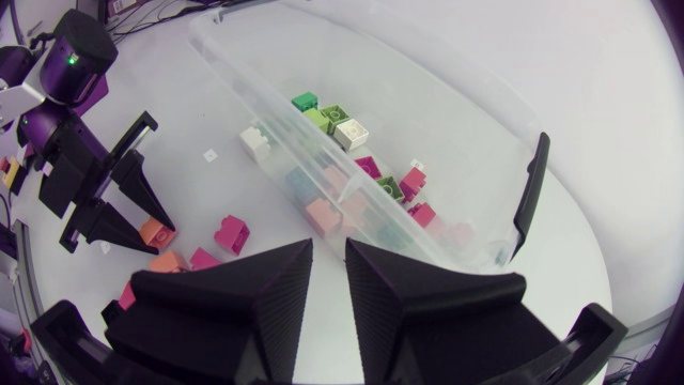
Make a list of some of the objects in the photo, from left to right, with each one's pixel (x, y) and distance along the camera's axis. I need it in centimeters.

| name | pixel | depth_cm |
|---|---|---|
| pink toy brick | [200, 259] | 19.6 |
| pink toy brick | [232, 235] | 21.3 |
| white toy brick | [252, 140] | 27.0 |
| green toy brick | [305, 102] | 31.6 |
| green toy brick | [315, 116] | 30.2 |
| green toy brick | [335, 113] | 32.5 |
| white toy brick | [351, 135] | 30.8 |
| pink toy brick | [368, 165] | 28.7 |
| green toy brick | [388, 183] | 27.8 |
| pink toy brick | [410, 185] | 26.9 |
| pink toy brick | [423, 214] | 24.8 |

